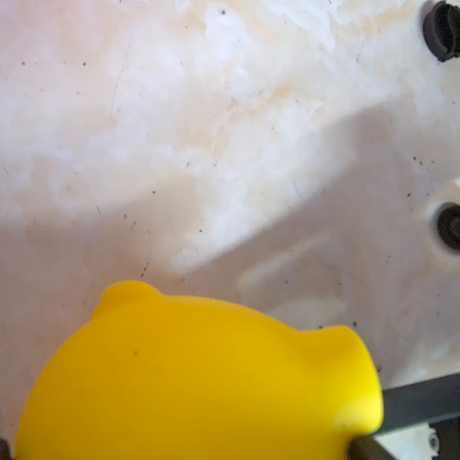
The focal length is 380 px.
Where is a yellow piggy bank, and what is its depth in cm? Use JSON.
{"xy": [195, 413], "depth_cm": 7.9}
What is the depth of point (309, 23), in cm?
21.8
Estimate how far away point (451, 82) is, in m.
0.253
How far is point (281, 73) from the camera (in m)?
0.209
